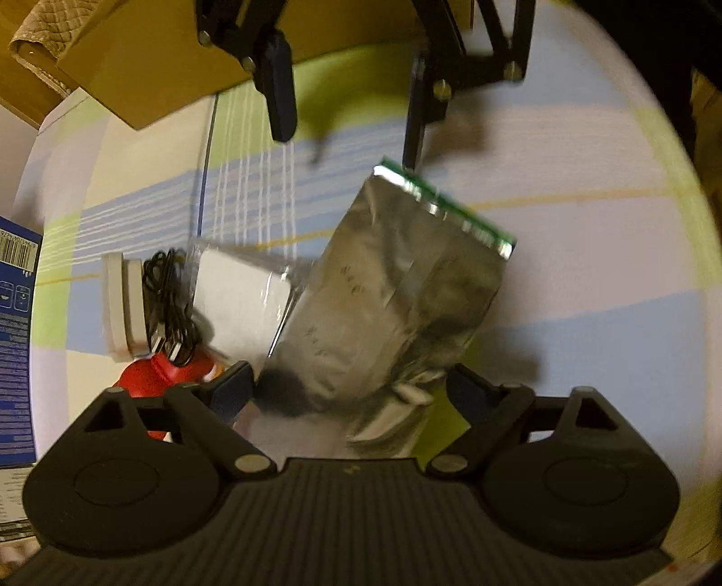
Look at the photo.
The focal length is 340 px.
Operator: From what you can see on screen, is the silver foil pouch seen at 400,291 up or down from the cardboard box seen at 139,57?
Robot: down
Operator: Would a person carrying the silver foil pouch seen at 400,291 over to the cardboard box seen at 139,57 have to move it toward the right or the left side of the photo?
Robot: left
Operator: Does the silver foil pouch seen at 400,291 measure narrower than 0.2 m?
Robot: yes
